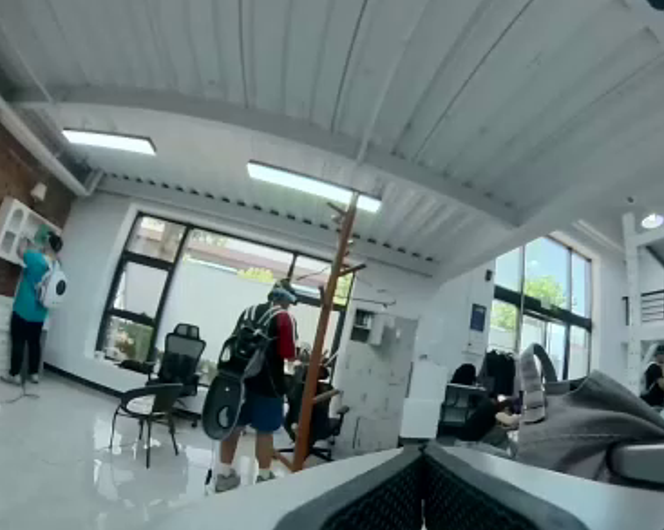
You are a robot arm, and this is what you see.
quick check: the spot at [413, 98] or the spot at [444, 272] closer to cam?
the spot at [413, 98]
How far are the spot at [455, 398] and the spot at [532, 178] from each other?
roughly 326 cm
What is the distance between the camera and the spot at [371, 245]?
roughly 414 cm
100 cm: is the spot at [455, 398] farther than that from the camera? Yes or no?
yes
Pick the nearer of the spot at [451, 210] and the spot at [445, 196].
the spot at [445, 196]
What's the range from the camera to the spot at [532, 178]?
roughly 195 cm
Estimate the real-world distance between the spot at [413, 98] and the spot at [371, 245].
roughly 254 cm
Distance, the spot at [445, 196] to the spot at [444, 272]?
roughly 185 cm
